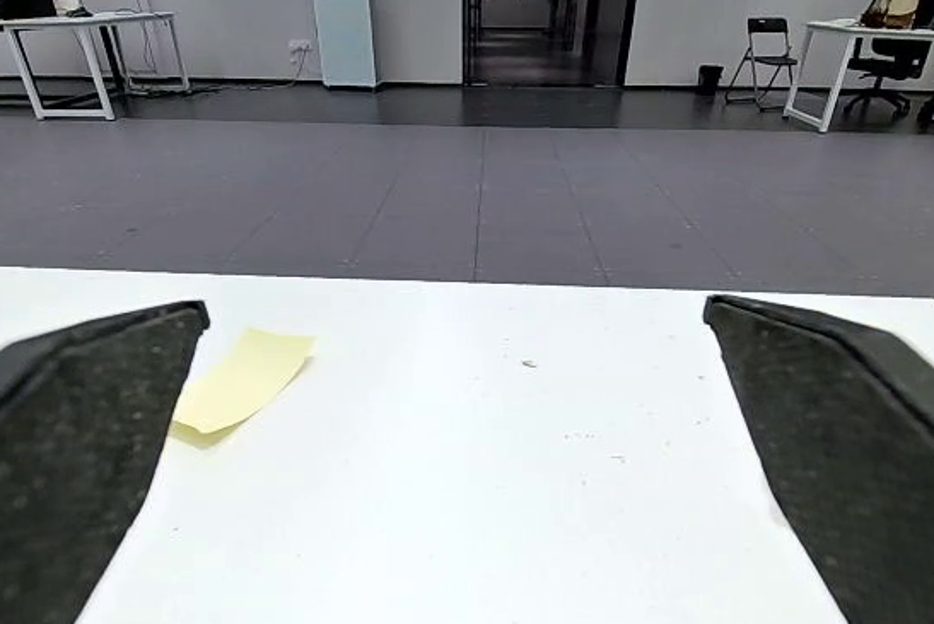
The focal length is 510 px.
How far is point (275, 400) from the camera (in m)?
0.286
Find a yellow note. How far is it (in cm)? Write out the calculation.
Position in the image: (243, 380)
Edge pixels: (182, 435), (292, 335)
Apparent size = sqrt((292 - 182)^2 + (435 - 335)^2) = 149 px
Actual size: about 8.1 cm
Depth = focal length * actual size / apparent size = 510 * 8.1 / 149 = 27.7 cm
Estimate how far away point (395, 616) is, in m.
0.188
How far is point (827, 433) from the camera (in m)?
0.066
